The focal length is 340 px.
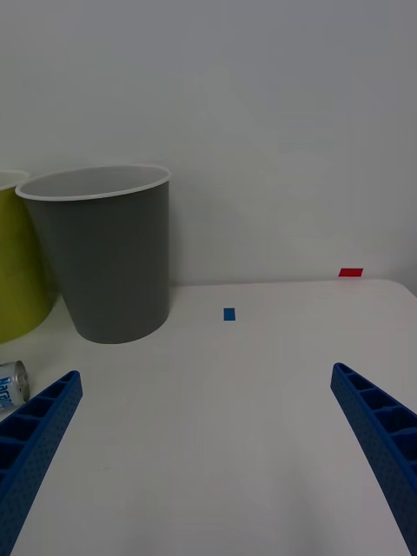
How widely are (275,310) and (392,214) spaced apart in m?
0.246

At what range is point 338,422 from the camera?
0.355 m

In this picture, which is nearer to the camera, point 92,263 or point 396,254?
point 92,263

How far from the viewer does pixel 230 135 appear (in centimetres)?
51.7

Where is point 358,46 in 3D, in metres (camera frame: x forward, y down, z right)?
(0.439, -0.305, 0.200)

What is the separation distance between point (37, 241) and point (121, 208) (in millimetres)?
239

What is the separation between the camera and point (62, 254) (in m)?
0.445

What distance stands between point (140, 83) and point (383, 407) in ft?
1.729

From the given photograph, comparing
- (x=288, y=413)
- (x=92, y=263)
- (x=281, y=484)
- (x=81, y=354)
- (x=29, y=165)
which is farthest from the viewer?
(x=29, y=165)

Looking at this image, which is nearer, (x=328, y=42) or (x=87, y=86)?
(x=328, y=42)

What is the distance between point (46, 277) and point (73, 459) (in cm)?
37.8

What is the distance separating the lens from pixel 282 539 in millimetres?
275

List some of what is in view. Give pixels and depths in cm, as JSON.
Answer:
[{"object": "gray bin", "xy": [109, 251], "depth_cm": 43.3}, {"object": "green bin", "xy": [17, 261], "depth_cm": 52.4}]

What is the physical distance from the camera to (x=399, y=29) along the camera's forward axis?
42.4cm

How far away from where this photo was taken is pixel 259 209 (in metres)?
0.574

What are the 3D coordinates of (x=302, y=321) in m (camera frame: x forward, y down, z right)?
(0.523, 0.062, 0.150)

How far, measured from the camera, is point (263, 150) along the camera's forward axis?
52.4cm

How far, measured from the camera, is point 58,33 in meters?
0.476
